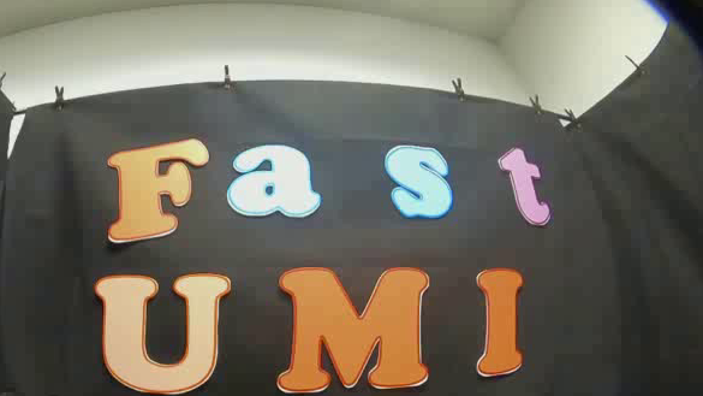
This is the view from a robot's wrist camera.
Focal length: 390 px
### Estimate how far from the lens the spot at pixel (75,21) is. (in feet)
5.5

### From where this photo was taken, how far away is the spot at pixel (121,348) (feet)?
2.2

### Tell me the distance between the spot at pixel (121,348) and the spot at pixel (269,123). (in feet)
2.5

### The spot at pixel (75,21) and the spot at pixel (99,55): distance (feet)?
1.8

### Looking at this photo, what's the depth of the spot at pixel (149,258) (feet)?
2.6

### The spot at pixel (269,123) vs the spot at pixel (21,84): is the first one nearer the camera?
Yes.

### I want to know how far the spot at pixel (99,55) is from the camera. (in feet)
5.0

